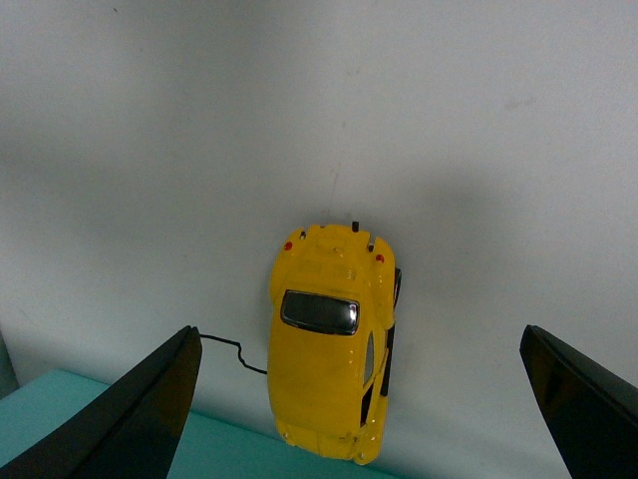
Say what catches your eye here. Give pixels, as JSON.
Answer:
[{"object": "thin black wire", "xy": [239, 355]}]

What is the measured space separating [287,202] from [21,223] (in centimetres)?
15.6

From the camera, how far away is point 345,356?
0.409ft

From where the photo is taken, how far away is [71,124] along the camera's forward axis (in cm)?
17.8

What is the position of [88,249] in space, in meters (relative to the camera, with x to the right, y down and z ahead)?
(-0.119, 0.002, 0.205)

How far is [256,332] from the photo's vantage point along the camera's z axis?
191 mm

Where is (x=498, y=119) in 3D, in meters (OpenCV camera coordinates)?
(0.057, -0.040, 0.125)

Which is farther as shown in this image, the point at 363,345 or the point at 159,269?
the point at 159,269

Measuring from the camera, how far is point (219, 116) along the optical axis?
15.5 centimetres

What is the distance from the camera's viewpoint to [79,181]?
18.9cm

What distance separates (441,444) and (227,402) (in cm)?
11.1

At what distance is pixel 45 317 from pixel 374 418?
207 mm

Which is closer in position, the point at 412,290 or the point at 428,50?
the point at 428,50

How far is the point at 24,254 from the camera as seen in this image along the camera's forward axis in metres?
0.221

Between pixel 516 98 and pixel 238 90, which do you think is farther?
pixel 238 90

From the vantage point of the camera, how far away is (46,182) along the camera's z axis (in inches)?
7.69

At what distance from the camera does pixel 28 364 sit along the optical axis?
0.261 metres

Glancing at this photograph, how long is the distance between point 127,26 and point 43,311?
0.574 ft
